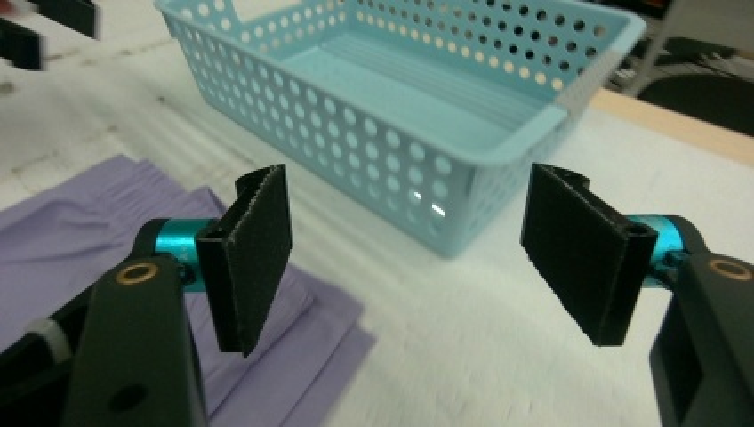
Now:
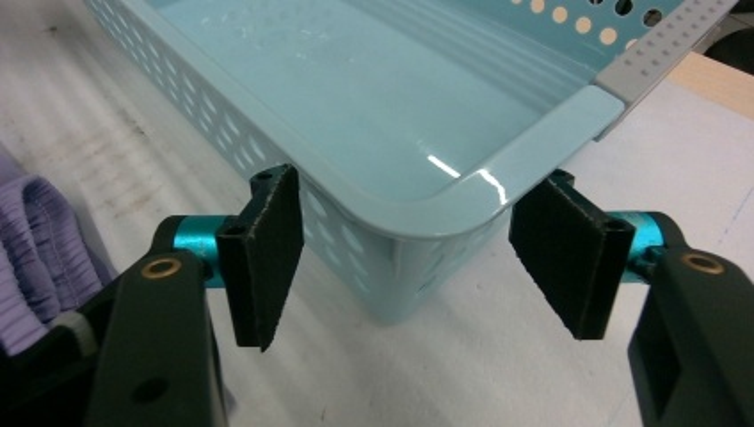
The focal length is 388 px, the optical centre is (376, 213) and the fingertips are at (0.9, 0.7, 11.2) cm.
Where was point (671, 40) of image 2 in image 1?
[590, 79]
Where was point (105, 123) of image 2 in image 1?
[223, 157]
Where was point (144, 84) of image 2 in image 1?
[242, 132]
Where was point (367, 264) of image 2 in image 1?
[446, 203]
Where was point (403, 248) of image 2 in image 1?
[477, 178]
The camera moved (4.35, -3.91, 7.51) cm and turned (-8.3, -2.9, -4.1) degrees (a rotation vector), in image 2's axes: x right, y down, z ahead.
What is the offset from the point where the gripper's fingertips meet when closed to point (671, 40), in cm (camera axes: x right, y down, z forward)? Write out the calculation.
Same point in image 1: (590, 79)
Lens distortion: small
Without the rotation = (590, 79) rotated by (8.3, 2.9, 4.1) degrees = (643, 25)
Parallax in x = 643 − 671 = -28 px
Pixels from centre = 643 − 376 = 267 px
Depth = (focal length × move right − pixels from centre × move ahead) ÷ parallax = (388 × 4.35 − 267 × 7.51) ÷ (-28) = (1687.8 − 2005.17) ÷ (-28) = -317.37 ÷ (-28) = 11.3 cm
Right of the camera = (x − centre x) × depth ÷ focal length = (671 − 376) × 11.3 ÷ 388 = 8.6 cm
Down from the camera = (y − centre y) × depth ÷ focal length = (40 − 213) × 11.3 ÷ 388 = -5.0 cm
Offset = (right, down, depth) − fingertips = (8.6, -5.0, 11.3) − (0.9, 0.7, 11.2) = (7.7, -5.7, 0.1) cm
If I closed now, would that point be between the fingertips? no
